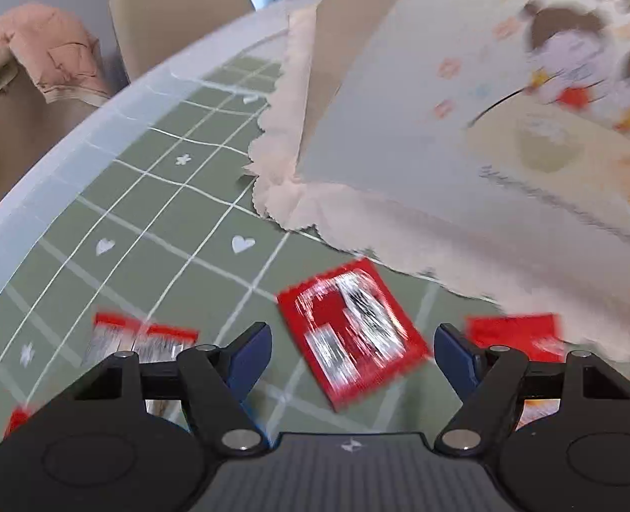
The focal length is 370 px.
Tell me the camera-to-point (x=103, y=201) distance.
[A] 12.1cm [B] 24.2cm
B

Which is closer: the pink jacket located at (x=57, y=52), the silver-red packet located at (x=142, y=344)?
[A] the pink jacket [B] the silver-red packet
B

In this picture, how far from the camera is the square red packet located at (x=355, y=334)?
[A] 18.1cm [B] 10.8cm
A

